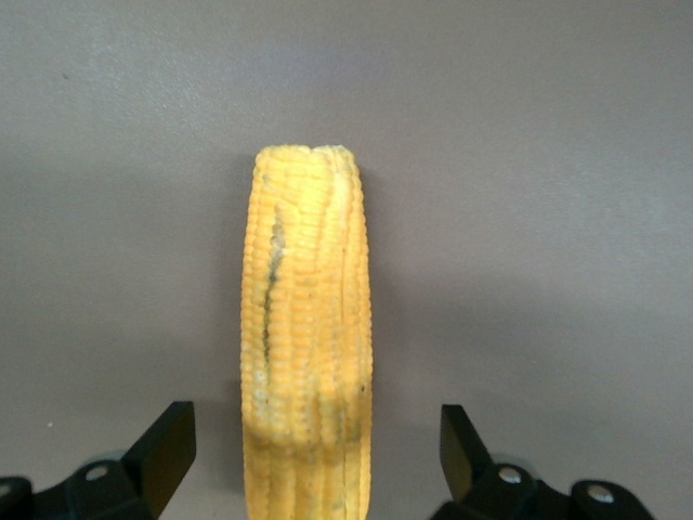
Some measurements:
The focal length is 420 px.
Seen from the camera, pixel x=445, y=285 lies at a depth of 18.3cm.
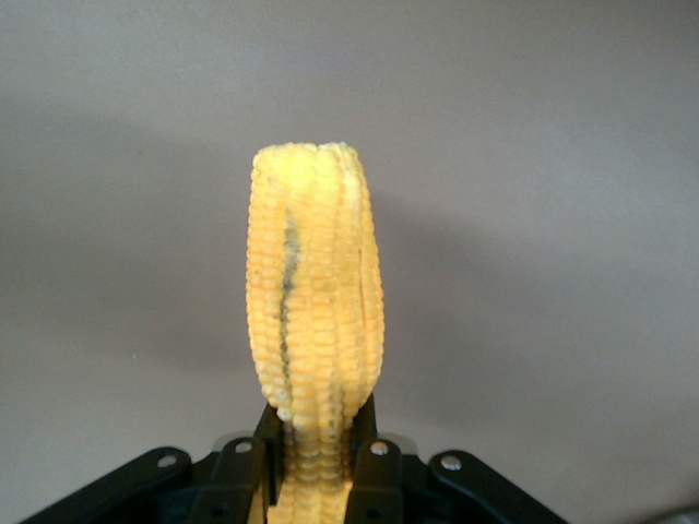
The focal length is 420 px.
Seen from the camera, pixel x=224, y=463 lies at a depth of 11.1cm.
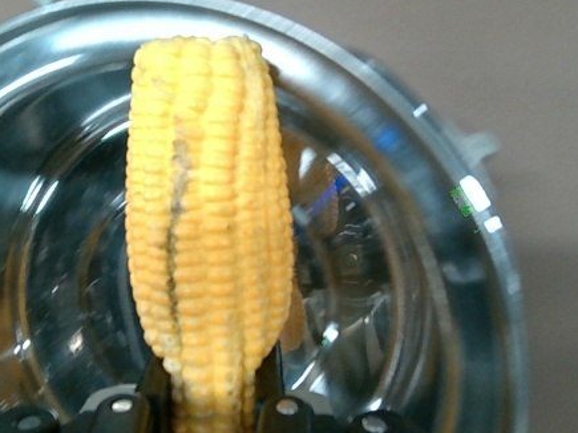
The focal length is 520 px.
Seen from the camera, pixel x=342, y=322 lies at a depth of 21.2cm.
